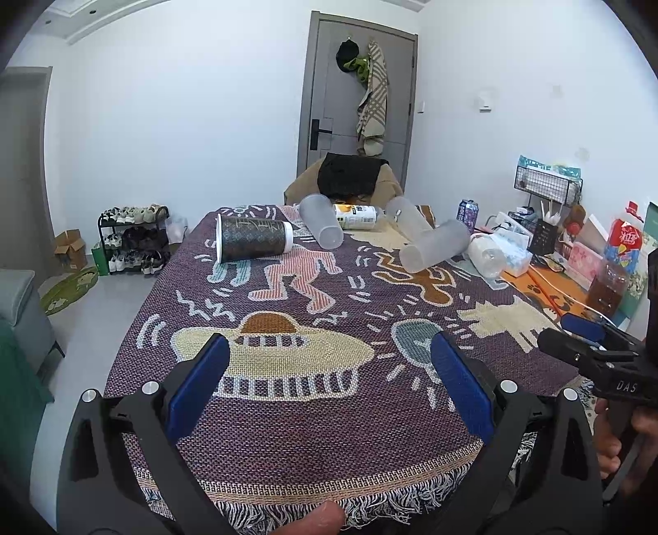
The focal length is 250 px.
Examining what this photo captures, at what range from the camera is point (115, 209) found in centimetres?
141.7

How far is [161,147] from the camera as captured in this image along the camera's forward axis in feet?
4.697

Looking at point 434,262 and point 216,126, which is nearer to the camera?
point 434,262

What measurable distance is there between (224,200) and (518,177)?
1838 mm

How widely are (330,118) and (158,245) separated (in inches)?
62.31

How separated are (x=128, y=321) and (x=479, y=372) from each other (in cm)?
173.8

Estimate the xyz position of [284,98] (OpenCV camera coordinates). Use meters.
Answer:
(-0.316, -1.181, 1.509)

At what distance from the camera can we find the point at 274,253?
458 mm

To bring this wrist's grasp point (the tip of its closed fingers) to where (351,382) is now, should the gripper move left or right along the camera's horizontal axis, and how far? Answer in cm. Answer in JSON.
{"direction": "right", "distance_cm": 2.3}

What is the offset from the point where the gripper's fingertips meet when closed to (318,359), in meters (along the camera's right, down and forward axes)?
(-0.010, 0.067, 0.128)

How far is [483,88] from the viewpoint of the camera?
3.111ft

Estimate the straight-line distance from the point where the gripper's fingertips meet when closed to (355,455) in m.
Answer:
0.127

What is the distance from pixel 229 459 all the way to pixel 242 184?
1844 millimetres

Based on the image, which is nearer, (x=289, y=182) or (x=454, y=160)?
(x=454, y=160)

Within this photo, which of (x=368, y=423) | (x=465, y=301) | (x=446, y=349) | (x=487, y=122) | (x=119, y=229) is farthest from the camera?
(x=119, y=229)

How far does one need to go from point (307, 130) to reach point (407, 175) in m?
0.887

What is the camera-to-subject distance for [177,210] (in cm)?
168.9

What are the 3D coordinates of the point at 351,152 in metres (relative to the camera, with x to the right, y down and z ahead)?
(0.169, -0.849, 1.789)

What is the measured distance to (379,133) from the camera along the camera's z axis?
63.19 inches

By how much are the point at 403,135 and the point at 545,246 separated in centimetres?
153.5

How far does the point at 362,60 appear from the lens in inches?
54.04

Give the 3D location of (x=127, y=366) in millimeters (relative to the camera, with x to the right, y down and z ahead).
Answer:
(-210, 106, 186)

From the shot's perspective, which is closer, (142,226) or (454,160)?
(454,160)

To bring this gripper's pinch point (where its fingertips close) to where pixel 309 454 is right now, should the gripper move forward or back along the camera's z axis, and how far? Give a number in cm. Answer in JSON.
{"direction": "forward", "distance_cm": 3.1}

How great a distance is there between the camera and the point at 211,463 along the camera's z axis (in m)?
0.138

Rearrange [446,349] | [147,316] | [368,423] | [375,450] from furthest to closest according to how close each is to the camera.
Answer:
[147,316], [368,423], [375,450], [446,349]

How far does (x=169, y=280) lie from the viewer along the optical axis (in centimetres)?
32.6
